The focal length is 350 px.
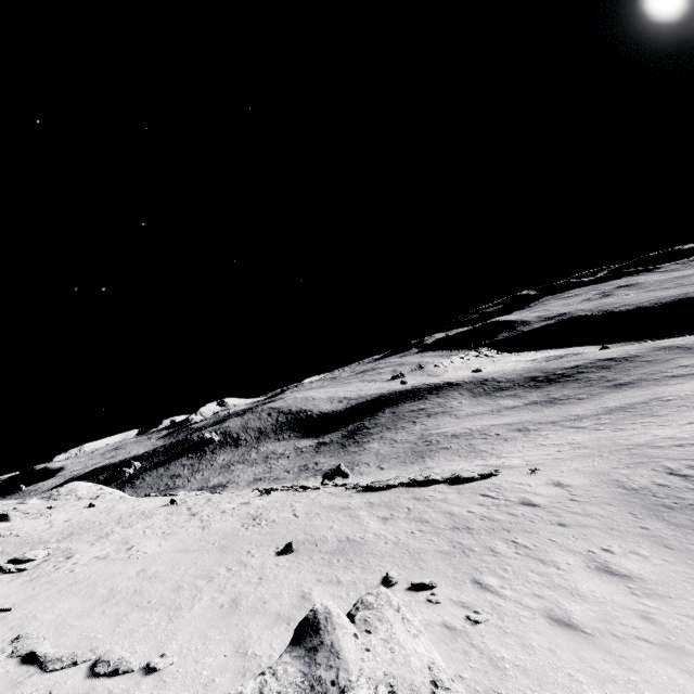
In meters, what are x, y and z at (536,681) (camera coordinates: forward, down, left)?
(6.36, 6.13, -3.47)

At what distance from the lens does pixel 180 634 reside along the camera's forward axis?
27.3 ft

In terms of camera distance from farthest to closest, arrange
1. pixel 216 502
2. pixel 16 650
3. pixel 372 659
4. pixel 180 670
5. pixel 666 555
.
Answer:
pixel 216 502
pixel 666 555
pixel 16 650
pixel 180 670
pixel 372 659

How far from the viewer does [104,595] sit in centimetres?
1069

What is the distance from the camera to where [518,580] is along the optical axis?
10.0m

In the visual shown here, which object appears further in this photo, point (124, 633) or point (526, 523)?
point (526, 523)

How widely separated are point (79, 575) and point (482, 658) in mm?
13656

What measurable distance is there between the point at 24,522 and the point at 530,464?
3475cm

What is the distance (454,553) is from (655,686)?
20.5 ft

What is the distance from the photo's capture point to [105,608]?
9828 millimetres

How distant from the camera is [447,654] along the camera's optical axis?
23.6 ft

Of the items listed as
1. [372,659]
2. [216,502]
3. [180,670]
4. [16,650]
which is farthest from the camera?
[216,502]

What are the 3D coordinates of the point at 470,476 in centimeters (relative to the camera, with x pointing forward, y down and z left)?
(2075, 775, -736)

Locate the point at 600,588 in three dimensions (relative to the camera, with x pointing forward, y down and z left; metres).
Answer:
(9.34, 6.50, -6.82)

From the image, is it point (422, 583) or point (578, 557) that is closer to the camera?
point (422, 583)

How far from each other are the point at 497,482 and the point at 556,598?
1091cm

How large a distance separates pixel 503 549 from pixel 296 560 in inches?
287

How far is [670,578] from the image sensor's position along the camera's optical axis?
31.0 feet

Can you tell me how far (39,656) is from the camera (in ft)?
24.6

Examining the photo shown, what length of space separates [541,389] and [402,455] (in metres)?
35.1

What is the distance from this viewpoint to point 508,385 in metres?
73.1

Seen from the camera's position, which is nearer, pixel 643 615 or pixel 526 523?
pixel 643 615

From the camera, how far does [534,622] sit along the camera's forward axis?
809 cm
